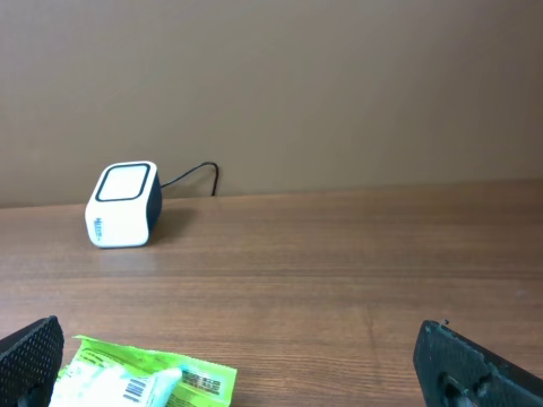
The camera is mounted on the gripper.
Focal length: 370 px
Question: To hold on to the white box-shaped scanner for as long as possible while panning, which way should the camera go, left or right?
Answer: left

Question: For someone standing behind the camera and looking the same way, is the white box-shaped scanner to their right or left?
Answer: left

